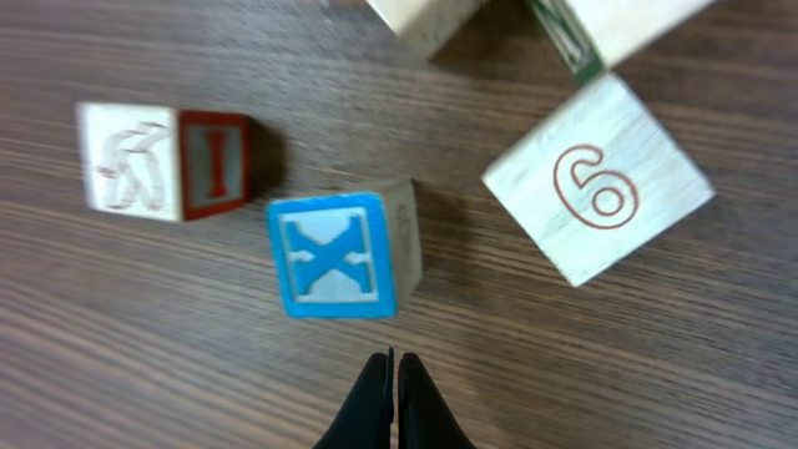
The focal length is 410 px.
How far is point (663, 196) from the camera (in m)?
0.074
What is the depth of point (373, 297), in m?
0.096
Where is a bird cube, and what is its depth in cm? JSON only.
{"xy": [165, 154], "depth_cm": 10.3}
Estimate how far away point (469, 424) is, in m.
0.128
